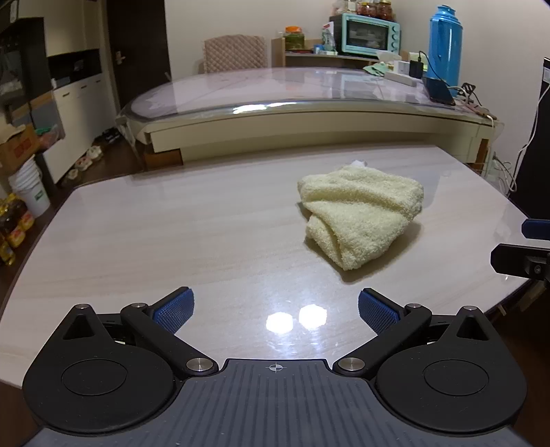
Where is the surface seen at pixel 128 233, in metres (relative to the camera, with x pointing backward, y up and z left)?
(-0.299, -0.013, 0.191)

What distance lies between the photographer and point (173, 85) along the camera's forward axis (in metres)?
0.750

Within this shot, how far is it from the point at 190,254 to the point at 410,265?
23.7 cm

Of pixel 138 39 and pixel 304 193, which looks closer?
pixel 304 193

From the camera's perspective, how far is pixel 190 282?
23.9cm

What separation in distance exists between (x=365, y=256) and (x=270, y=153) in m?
0.301

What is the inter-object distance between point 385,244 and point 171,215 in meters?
0.266

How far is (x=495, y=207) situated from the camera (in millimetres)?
322

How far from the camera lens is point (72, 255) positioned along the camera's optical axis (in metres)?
0.265

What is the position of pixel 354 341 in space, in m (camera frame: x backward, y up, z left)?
(-0.187, -0.096, -0.064)

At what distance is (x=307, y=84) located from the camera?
584 mm

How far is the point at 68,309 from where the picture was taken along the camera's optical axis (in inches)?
7.90

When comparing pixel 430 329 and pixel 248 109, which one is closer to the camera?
pixel 430 329

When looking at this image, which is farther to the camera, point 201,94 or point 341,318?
point 201,94

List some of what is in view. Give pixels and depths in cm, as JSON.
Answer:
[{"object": "glossy wood-grain table", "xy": [171, 234], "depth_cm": 29.6}]

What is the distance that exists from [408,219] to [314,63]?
1640mm

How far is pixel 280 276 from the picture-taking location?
0.802 feet

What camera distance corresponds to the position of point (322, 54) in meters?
1.406
